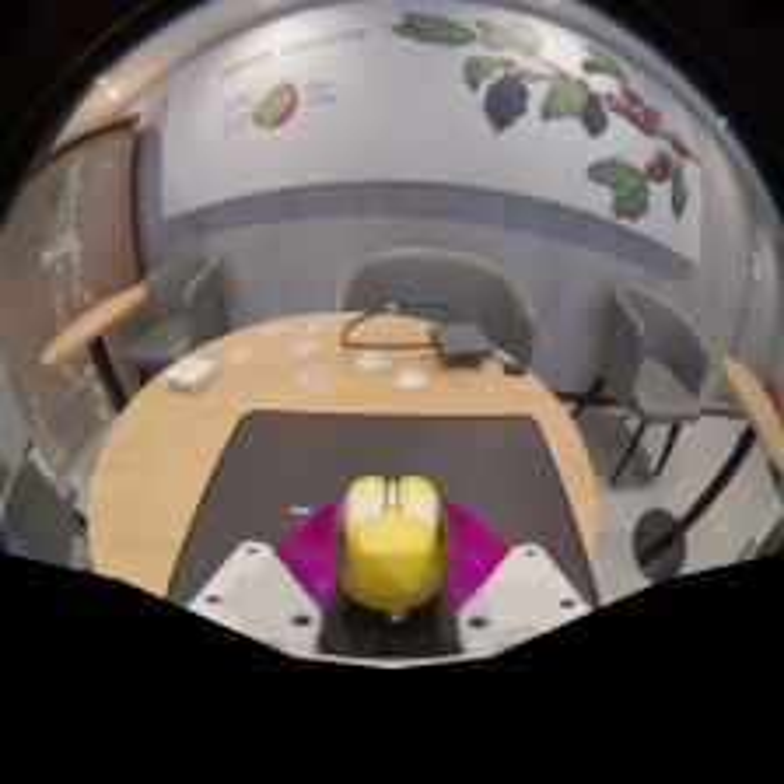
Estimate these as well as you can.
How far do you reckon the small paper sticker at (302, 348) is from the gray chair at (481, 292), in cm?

82

